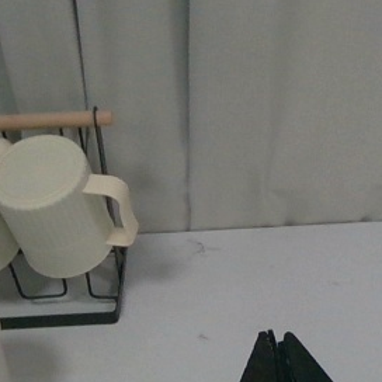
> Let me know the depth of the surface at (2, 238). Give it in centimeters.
46.3
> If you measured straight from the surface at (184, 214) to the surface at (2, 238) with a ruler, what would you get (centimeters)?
22.1
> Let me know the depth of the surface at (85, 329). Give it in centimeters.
50.4
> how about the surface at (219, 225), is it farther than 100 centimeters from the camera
no
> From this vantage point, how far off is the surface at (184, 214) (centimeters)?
62.6
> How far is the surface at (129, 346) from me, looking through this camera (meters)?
0.483
